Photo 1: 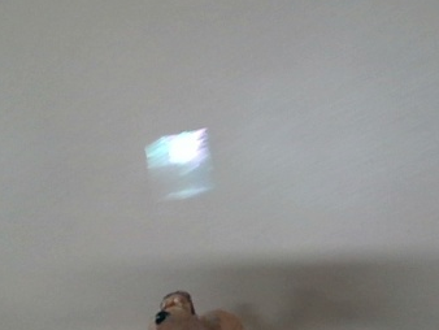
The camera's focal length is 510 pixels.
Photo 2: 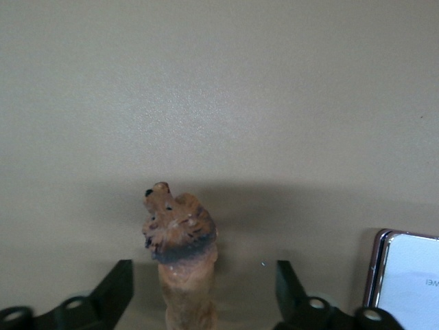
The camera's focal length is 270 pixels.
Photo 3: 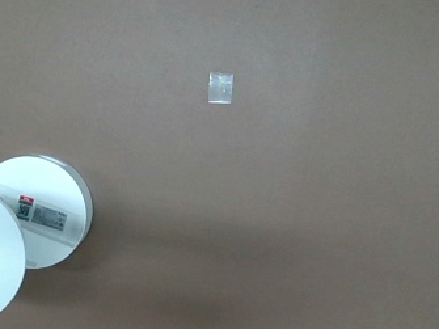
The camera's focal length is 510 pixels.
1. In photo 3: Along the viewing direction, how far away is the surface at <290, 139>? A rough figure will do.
550 millimetres
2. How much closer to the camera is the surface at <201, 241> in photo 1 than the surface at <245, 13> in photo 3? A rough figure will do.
297 millimetres
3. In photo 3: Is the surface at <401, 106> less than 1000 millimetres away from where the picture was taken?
yes
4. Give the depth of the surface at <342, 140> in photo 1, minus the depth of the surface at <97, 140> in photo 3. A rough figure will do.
-302 millimetres
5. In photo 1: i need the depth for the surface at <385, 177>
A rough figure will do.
226 millimetres
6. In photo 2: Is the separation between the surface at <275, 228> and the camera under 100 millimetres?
no
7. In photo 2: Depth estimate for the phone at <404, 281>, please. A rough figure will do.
183 millimetres
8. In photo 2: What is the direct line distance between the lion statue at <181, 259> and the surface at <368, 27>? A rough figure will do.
190 millimetres
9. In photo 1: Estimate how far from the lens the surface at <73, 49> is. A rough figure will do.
259 millimetres
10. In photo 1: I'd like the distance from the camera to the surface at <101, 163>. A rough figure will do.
252 millimetres
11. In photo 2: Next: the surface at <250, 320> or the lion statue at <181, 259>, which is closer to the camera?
the lion statue at <181, 259>
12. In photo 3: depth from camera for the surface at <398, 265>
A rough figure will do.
571 millimetres
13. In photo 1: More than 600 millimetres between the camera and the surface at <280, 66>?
no
